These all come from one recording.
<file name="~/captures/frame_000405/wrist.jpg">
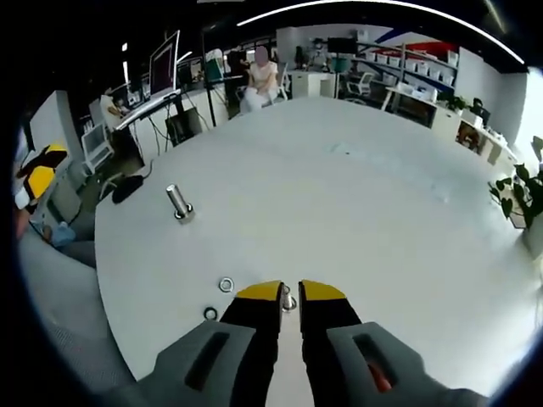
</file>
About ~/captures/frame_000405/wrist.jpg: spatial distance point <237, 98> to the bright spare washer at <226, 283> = 2.701 metres.
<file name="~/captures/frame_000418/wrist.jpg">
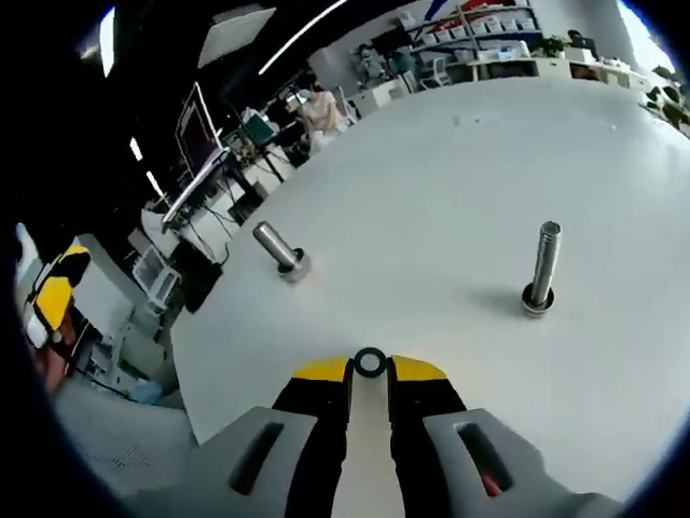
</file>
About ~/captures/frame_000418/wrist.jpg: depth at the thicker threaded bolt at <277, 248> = 0.206 metres.
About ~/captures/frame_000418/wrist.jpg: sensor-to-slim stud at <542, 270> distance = 0.076 metres.
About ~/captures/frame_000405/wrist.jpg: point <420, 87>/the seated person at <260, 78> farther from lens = Point <420, 87>.
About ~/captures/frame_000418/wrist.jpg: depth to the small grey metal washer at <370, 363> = 0.126 metres.
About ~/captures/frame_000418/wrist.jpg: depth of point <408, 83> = 3.006 metres.
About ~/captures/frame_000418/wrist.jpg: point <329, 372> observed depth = 0.085 metres.
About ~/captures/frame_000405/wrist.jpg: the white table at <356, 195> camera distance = 0.292 metres.
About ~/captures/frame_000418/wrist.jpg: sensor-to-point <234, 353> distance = 0.198 metres.
